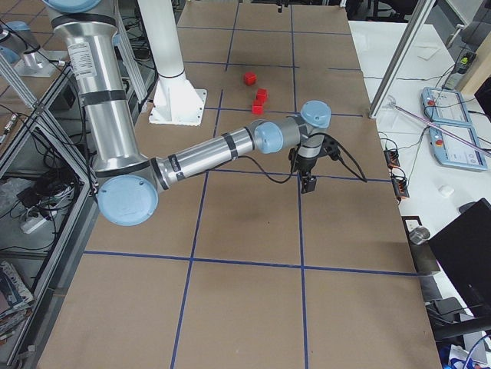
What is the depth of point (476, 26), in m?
2.49
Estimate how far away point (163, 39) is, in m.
1.13
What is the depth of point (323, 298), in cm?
94.9
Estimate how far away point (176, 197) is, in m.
1.17
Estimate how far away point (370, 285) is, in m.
0.97
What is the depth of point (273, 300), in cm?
94.3
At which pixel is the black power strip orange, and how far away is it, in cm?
(391, 156), 138.5 cm
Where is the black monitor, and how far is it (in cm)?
(461, 249), 86.1 cm
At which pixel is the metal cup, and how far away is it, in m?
(417, 236), 1.084 m
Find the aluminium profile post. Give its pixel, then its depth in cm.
(420, 11), 102.1 cm
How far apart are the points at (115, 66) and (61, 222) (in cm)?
172.7
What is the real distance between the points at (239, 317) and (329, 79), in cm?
134.3
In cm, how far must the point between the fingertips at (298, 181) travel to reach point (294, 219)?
20.3
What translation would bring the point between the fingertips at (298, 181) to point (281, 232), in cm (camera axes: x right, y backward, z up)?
-4.7, -10.7, -19.5
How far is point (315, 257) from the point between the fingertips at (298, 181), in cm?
28.9
